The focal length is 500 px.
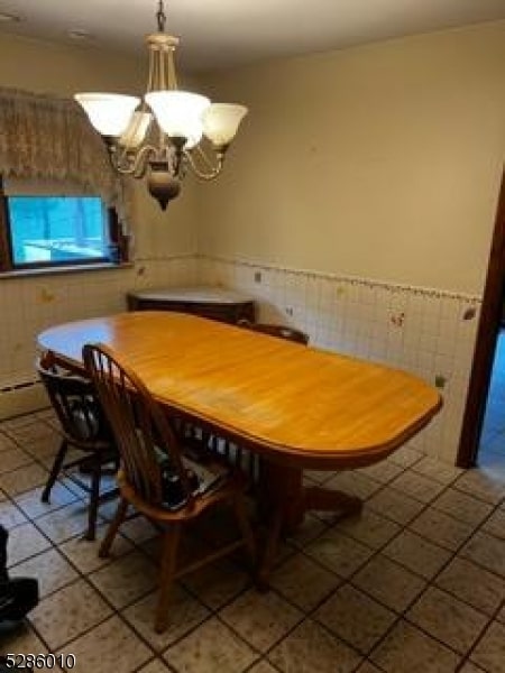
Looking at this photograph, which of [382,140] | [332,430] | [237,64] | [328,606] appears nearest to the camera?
[332,430]

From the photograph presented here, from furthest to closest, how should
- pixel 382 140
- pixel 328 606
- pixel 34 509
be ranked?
pixel 382 140 → pixel 34 509 → pixel 328 606

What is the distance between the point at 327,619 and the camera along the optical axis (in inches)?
69.7

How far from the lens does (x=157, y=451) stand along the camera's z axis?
73.8 inches

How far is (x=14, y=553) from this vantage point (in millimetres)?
2053

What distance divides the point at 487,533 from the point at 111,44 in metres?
3.30

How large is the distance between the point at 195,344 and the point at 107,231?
5.48ft

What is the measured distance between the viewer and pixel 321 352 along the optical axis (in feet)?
7.27

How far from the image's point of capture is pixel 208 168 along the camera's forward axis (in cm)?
391

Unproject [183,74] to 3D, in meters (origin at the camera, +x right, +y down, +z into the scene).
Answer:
(-0.50, -1.90, 3.64)

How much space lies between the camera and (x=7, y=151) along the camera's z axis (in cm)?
288

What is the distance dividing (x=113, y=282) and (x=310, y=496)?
2.15 meters

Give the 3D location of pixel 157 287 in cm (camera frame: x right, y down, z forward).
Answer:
(-73, -38, 387)

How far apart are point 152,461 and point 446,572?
4.25ft

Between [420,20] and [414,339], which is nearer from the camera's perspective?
[420,20]

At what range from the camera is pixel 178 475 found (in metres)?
1.61

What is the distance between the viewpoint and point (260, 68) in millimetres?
3344

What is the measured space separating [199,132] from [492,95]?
1.52 metres

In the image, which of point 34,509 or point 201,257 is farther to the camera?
point 201,257

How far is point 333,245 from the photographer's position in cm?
318

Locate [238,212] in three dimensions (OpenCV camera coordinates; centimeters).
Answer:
(-10, -92, 373)

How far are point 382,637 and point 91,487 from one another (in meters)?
1.36

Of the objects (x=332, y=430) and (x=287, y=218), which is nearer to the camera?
(x=332, y=430)
